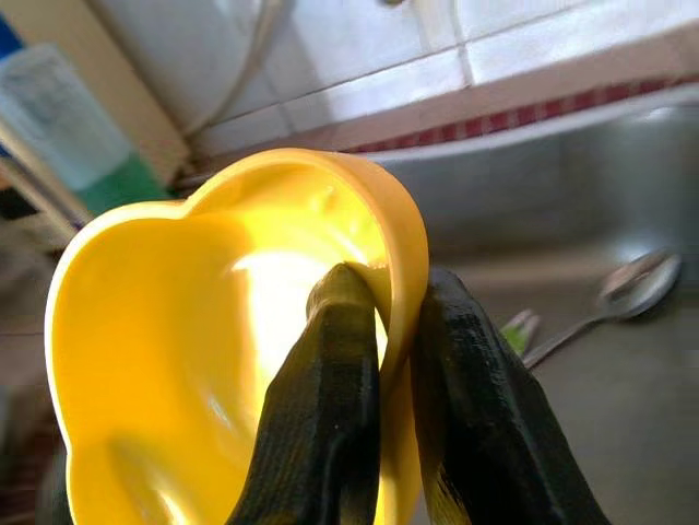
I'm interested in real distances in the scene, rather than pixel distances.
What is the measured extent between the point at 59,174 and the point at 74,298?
249 millimetres

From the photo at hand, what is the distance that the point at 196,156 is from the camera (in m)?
0.499

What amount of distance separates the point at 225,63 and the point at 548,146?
307mm

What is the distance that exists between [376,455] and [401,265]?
0.030 m

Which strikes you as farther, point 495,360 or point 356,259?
point 356,259

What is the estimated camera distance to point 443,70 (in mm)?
377

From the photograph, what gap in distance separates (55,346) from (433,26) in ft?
1.142

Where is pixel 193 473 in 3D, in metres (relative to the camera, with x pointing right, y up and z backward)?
(-0.052, -0.073, -0.148)

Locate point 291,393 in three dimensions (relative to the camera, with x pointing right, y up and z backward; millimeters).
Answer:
(-8, -19, -62)

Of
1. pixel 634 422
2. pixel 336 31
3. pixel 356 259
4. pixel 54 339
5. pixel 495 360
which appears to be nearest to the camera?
pixel 495 360

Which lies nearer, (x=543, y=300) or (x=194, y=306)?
(x=194, y=306)

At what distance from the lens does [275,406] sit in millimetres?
62

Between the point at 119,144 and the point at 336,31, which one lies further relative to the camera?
the point at 336,31

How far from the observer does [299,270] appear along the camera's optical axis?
0.127m

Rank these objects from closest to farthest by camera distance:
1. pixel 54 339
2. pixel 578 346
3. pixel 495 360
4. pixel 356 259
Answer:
pixel 495 360, pixel 356 259, pixel 54 339, pixel 578 346

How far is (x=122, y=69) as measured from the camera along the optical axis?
16.74 inches

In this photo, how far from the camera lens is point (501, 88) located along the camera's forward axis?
35.8 centimetres

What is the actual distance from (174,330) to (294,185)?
8.1 cm

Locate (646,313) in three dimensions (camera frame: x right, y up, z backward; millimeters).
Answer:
(217, -41, -319)

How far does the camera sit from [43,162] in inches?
12.62

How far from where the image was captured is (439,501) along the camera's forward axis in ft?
0.213

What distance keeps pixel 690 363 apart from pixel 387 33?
0.330 meters

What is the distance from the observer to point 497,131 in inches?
12.36
